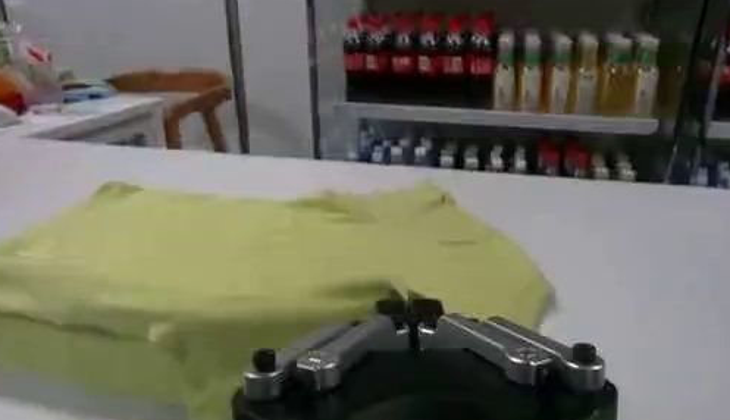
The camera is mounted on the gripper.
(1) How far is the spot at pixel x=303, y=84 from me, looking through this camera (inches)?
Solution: 81.4
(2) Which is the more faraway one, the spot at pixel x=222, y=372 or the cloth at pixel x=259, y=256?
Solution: cloth at pixel x=259, y=256
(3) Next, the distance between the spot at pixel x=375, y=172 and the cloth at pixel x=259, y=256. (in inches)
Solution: 10.3
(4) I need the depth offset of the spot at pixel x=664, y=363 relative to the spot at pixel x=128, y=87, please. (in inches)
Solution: -63.5
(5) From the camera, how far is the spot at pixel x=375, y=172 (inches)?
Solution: 26.5
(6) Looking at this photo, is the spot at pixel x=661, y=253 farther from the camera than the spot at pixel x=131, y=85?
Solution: no
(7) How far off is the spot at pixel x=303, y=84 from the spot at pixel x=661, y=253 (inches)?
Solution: 71.1
